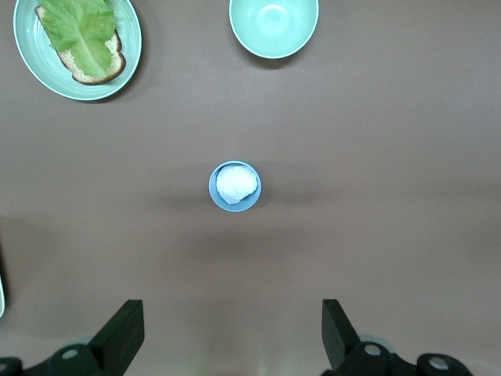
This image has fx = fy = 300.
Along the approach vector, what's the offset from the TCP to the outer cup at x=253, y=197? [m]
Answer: 0.332
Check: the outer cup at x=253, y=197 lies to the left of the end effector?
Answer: no
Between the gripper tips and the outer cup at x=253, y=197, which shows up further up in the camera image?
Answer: the outer cup at x=253, y=197
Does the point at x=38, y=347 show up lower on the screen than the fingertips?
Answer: yes
